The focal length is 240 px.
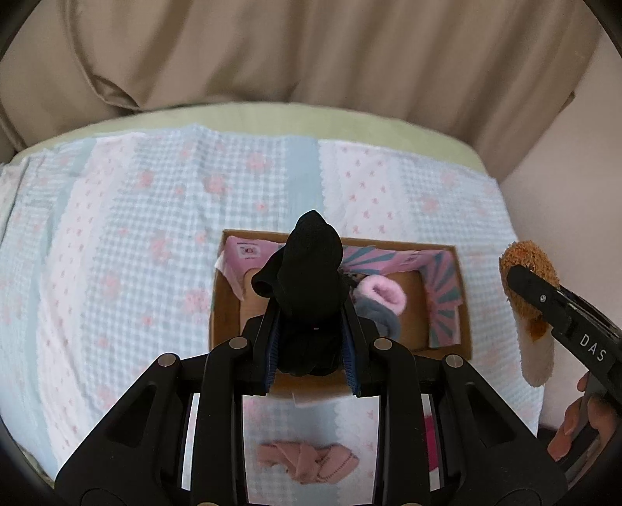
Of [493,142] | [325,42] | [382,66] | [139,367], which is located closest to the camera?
[139,367]

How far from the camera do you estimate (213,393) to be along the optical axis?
5.0 centimetres

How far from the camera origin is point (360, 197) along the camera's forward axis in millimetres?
433

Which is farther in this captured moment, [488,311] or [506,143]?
[506,143]

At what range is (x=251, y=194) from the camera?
396 millimetres

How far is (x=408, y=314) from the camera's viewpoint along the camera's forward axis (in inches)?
13.77

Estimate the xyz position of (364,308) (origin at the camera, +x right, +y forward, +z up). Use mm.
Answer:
(66, 283, -86)

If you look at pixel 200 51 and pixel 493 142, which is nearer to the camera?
pixel 200 51

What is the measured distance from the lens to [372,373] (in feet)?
0.208

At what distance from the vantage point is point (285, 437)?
0.252m

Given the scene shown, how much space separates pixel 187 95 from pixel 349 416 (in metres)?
0.737

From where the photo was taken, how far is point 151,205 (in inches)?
14.04

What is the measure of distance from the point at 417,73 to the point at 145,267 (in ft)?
2.439

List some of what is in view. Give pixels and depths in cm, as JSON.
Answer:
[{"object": "checked blue bedspread", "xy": [117, 253], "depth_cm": 30.9}, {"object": "single open cardboard box", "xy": [224, 311], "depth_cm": 24.9}]

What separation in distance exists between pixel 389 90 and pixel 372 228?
0.419 metres

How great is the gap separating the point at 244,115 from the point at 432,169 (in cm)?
46.1

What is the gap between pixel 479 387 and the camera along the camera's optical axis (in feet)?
0.153

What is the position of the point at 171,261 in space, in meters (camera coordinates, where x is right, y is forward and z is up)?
(-0.219, 0.327, -0.035)
